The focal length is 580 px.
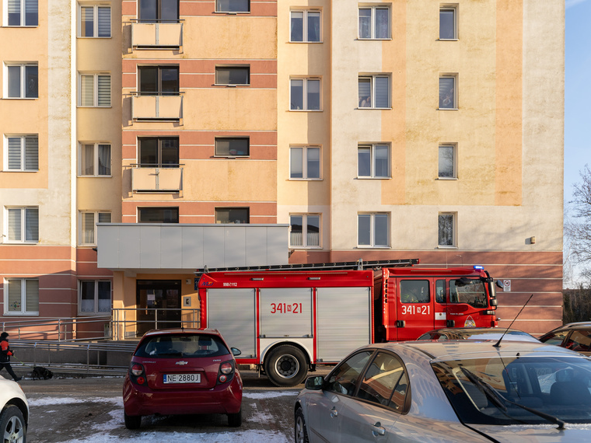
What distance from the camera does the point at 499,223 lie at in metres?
23.6

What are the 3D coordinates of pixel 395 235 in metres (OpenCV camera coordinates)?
(4.03, 0.58, 23.47)

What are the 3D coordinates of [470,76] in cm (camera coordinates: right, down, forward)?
(718, -594, 2380)

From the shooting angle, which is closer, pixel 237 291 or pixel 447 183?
pixel 237 291

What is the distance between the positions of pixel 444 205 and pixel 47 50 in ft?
56.7

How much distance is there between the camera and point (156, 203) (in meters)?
23.3

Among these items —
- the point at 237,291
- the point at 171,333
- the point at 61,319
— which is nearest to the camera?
the point at 171,333

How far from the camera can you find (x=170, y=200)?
2326 centimetres

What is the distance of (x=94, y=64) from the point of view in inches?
963

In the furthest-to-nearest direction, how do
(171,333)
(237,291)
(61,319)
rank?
1. (61,319)
2. (237,291)
3. (171,333)

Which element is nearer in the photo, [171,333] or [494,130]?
[171,333]

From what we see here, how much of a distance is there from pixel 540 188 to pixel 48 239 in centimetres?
1999

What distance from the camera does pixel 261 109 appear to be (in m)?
23.4

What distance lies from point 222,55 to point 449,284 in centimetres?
1401

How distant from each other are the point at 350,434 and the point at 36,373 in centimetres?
1457

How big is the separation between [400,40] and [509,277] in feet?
35.0

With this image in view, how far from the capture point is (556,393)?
3738 millimetres

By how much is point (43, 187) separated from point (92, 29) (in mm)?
6914

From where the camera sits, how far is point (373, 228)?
23584 mm

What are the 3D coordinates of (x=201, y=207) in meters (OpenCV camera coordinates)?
(-3.70, -0.57, 23.20)

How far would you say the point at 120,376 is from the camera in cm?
1693

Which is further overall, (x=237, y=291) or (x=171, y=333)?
(x=237, y=291)

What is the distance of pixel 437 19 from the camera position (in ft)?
78.0
